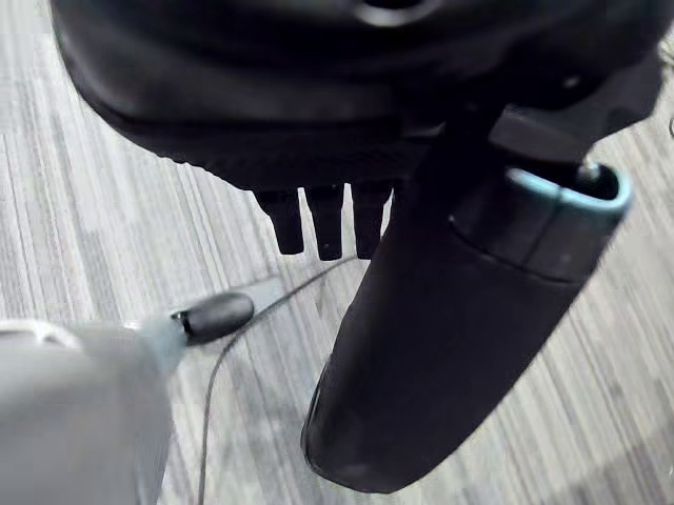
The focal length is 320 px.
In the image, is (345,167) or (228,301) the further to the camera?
(228,301)

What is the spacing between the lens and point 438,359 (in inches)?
2.26

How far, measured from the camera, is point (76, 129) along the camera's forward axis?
23.31 inches

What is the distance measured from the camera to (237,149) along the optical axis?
6.1 cm

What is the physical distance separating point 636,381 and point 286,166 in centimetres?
102.1

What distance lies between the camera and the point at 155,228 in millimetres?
584

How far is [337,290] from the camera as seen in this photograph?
0.62 metres

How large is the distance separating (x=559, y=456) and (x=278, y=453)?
0.59 m

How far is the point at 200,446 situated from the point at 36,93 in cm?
72.0

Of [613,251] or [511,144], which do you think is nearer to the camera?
[511,144]

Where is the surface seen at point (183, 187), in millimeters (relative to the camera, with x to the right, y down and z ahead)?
(-320, -148, 607)

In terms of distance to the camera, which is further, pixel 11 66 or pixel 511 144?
pixel 11 66

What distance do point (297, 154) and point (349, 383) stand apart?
48 mm

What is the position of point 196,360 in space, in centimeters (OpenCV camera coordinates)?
(-26.8, 16.4, 55.0)

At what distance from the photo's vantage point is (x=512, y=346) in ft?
0.18

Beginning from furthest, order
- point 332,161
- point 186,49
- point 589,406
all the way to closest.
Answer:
point 589,406
point 332,161
point 186,49

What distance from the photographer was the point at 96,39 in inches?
1.76

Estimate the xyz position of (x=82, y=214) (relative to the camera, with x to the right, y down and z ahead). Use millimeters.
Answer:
(-480, -91, 567)

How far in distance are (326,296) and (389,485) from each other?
543 millimetres

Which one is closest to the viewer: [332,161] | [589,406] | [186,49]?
[186,49]

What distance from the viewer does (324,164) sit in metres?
0.07

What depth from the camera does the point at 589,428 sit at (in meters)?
0.70

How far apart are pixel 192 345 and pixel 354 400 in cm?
57.0
